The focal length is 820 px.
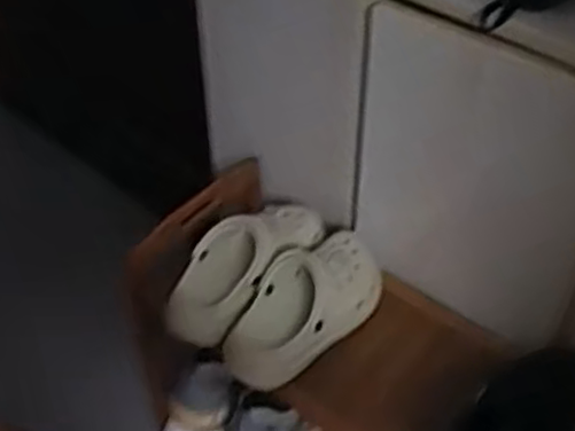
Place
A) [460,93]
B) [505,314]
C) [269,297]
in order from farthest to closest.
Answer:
[505,314], [269,297], [460,93]

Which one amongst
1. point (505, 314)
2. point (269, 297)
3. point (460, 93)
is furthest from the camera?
point (505, 314)

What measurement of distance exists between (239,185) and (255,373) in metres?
0.26

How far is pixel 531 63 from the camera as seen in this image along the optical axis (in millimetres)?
789

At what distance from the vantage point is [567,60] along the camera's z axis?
76.3 centimetres

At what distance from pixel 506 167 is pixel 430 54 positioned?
0.21 meters

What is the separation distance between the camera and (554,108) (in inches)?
33.43

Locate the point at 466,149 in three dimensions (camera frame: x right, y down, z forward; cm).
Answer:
(20.2, -7.4, 92.9)

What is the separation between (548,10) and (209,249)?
44.6 centimetres

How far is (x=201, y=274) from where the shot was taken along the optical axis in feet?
3.14

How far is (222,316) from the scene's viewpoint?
3.108ft

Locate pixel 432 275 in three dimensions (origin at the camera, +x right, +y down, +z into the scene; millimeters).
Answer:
(190, 79, 1083)

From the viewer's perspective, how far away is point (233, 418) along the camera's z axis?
3.206 feet

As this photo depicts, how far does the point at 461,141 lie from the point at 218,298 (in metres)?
0.33

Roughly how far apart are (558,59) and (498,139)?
0.510 ft

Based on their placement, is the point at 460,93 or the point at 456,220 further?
the point at 456,220

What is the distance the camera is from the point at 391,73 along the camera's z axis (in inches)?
32.83

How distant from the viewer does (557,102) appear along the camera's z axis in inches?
33.05

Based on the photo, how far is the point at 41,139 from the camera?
5.331ft

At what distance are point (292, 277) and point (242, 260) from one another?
61 millimetres

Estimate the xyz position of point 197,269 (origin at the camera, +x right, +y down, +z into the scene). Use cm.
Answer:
(-10.5, 6.4, 95.5)

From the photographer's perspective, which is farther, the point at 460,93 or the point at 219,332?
the point at 219,332

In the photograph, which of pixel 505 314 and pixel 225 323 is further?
pixel 505 314
